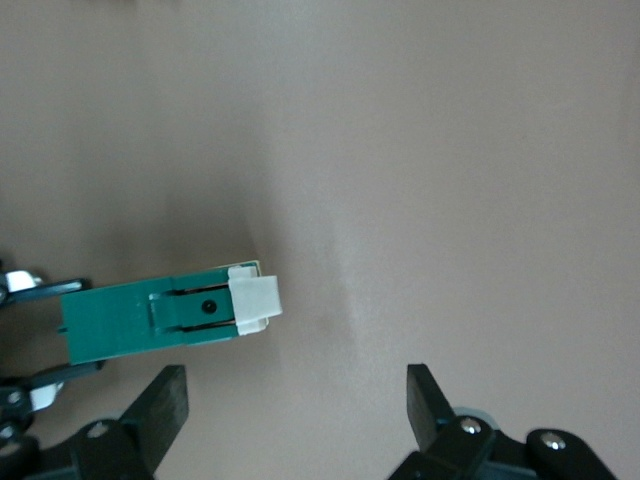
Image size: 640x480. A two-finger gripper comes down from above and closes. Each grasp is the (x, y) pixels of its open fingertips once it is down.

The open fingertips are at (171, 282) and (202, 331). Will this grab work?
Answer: No

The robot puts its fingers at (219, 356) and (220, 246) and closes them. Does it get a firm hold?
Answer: Yes

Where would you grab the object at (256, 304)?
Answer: [[167, 258], [184, 358]]

